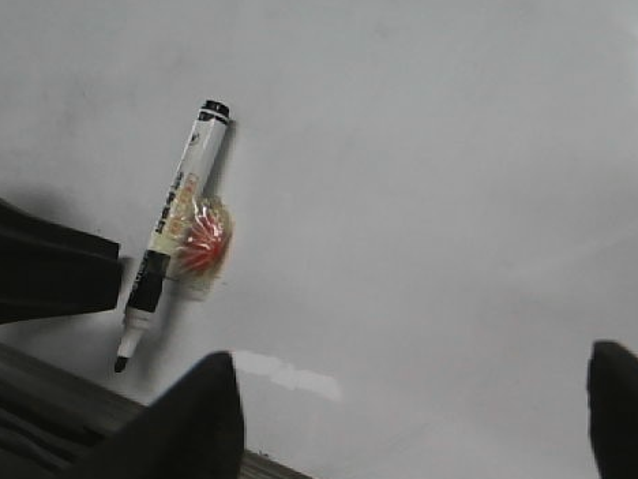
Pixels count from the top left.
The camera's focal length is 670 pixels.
The axial distance from the jaws to the marker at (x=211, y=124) is 24.4 centimetres.
Horizontally, the marker is offset from the gripper to the left.
